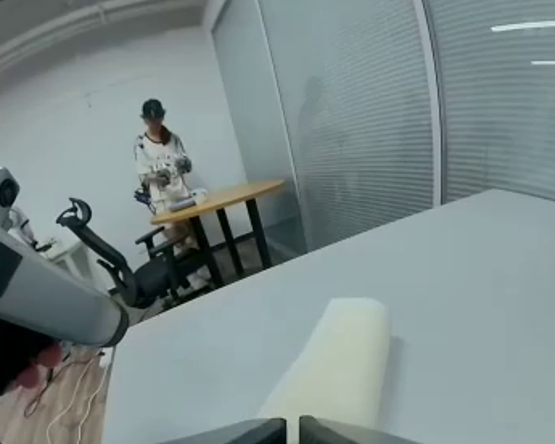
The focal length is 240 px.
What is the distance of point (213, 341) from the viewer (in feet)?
0.768

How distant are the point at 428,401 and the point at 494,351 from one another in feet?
0.267

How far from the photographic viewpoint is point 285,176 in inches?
84.76

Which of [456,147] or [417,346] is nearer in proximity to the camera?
[417,346]

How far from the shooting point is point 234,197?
1.541 m

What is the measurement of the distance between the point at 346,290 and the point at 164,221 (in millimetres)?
1420

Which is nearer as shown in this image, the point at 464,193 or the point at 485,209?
the point at 485,209

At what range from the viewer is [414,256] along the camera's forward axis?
12.71 inches

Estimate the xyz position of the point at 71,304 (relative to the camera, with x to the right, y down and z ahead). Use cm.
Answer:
(-9.0, 2.9, 8.5)

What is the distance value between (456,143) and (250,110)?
2.018 metres

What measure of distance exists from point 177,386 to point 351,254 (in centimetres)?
29.9

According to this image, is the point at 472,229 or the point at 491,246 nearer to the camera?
the point at 491,246

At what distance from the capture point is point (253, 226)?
1.970 m

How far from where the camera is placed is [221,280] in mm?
1891

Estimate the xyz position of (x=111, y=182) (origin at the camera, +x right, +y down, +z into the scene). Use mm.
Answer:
(-1818, -524, 2538)

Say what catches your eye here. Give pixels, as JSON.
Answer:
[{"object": "plain white wall", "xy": [78, 92]}]

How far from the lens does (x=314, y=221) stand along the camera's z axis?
1902 mm

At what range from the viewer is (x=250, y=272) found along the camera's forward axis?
2.331m
